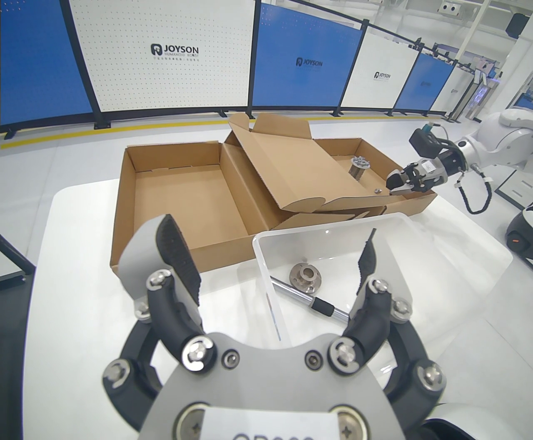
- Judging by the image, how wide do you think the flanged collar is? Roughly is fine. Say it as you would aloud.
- six centimetres
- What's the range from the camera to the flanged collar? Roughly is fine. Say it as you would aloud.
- thirty-five centimetres
